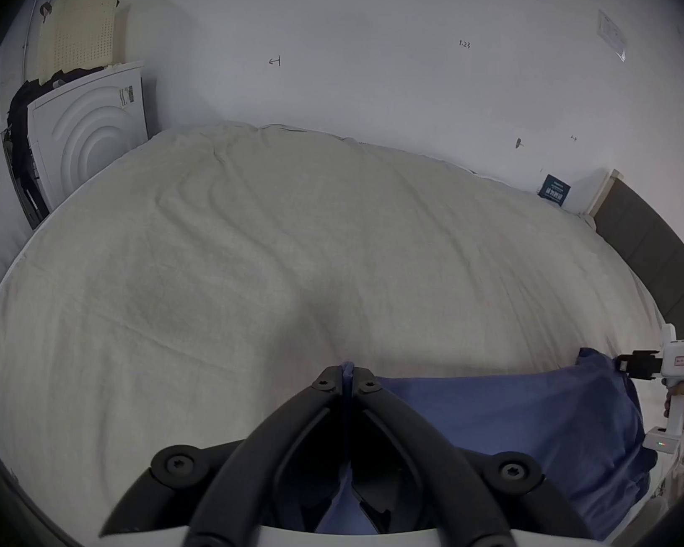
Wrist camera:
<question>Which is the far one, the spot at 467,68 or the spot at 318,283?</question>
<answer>spot at 467,68</answer>
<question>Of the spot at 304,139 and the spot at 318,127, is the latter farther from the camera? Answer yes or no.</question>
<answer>Yes</answer>
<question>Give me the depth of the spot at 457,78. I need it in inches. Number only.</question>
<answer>22.4</answer>
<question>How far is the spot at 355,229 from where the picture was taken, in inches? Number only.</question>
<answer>14.4</answer>
